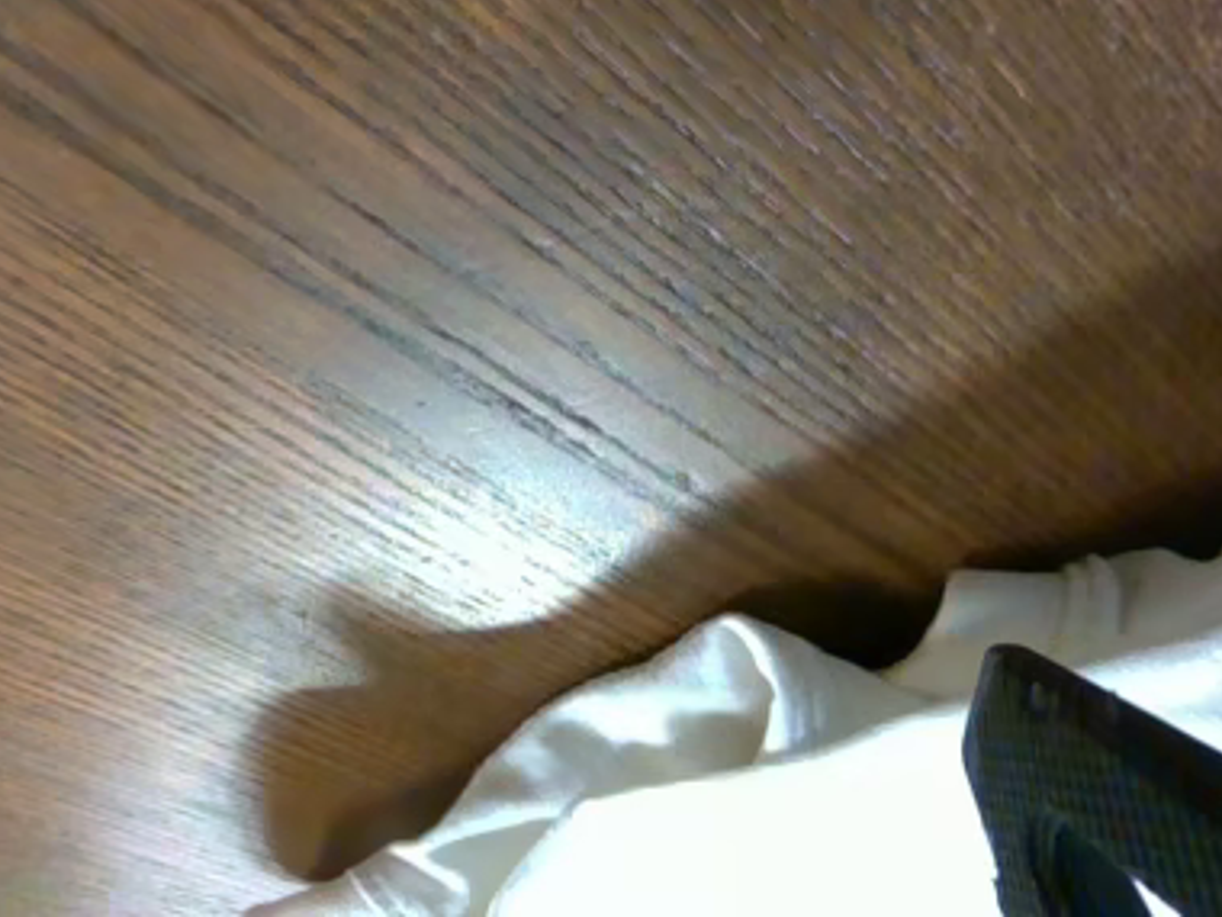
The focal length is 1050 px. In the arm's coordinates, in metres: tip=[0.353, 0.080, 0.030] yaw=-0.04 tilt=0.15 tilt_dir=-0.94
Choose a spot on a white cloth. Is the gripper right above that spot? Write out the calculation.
White cloth: at (731, 783)
Where the gripper would land: (435, 433)
Offset right in the image ~ 0.038 m
Offset up in the image ~ -0.046 m
Image right, in the arm's axes = (cos(yaw), sin(yaw)) = (cos(-0.04), sin(-0.04)) = (0.999, -0.040)
Image up, in the arm's axes = (-sin(yaw), cos(yaw)) = (0.040, 0.999)
Move = offset right * image right + offset up * image up = 0.038 * (0.999, -0.040) + (-0.046) * (0.040, 0.999) = (0.036, -0.047) m
Target = tip + move = (0.353, 0.080) + (0.036, -0.047) = (0.389, 0.033) m
Distance to move = sqrt(0.036**2 + (-0.047)**2) = 0.059 m
Lined up (within 0.02 m)? 0.059 >= 0.02, so no
